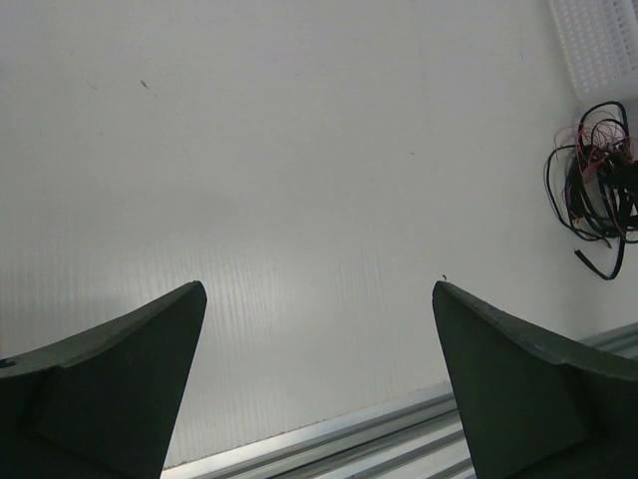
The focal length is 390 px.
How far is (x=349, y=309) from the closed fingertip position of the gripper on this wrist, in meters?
0.209

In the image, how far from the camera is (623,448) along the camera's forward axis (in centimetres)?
5.8

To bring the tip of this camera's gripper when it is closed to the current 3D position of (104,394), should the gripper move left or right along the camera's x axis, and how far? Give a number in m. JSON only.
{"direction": "left", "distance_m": 0.042}

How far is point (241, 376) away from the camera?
0.988ft

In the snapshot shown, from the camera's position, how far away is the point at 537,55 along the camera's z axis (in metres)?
0.581

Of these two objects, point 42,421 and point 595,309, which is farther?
point 595,309

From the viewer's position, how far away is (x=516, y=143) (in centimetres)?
50.8

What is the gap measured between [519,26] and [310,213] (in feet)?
1.612

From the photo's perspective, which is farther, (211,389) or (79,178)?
(211,389)

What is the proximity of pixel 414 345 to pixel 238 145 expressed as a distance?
249 millimetres

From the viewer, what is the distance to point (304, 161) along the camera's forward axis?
13.67 inches

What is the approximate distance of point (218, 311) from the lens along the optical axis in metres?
0.298

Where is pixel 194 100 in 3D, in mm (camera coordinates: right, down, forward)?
(-91, -121, 308)

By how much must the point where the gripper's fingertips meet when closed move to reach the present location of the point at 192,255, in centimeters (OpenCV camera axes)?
(-8.6, -1.5, 14.4)

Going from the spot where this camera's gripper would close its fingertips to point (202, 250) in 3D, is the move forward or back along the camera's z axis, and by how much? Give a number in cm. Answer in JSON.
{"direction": "forward", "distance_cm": 14.8}

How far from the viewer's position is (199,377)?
287 millimetres

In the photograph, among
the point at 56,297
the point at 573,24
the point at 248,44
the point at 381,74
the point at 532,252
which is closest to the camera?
the point at 56,297

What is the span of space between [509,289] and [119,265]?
16.47 inches

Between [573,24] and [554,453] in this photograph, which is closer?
[554,453]

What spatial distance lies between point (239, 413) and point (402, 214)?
0.780 feet

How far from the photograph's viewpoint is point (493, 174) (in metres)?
0.473

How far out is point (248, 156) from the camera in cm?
32.3

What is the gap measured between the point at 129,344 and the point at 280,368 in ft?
0.767

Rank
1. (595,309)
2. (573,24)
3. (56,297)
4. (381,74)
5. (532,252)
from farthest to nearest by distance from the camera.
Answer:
(573,24), (595,309), (532,252), (381,74), (56,297)

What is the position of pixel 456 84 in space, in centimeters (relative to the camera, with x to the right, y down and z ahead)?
(17.7, -20.4, 46.4)

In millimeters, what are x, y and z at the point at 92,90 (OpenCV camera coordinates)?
(-153, -115, 274)

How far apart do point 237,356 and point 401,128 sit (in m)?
0.282
